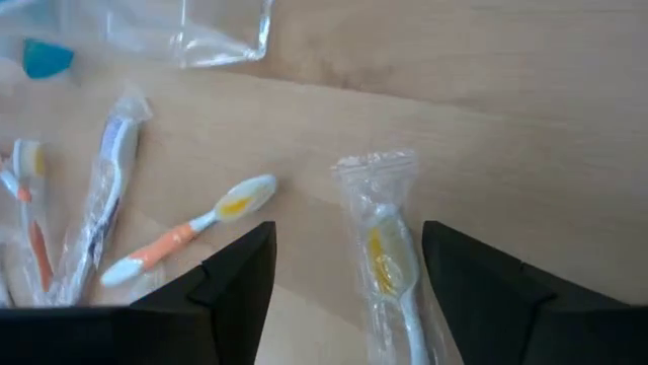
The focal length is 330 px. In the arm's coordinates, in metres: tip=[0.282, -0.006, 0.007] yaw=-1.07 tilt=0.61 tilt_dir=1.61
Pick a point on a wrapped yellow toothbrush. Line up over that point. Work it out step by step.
Wrapped yellow toothbrush: pixel (390, 266)
Where the gripper would land: (375, 225)
Error right in the image: about 0.007 m
Error up in the image: about -0.015 m
Image right, in the arm's axes = (cos(yaw), sin(yaw)) = (cos(-1.07), sin(-1.07)) = (0.480, -0.877)
Image up, in the arm's axes = (-sin(yaw), cos(yaw)) = (0.877, 0.480)
Move = error right * image right + error up * image up = 0.007 * (0.480, -0.877) + (-0.015) * (0.877, 0.480) = (-0.010, -0.013) m
New position = tip + move = (0.282, -0.006) + (-0.010, -0.013) = (0.272, -0.019) m
Length of the move = sqrt((-0.010)^2 + (-0.013)^2) = 0.016 m
Lined up to begin with (within 0.02 m)? 0.016 < 0.02, so yes
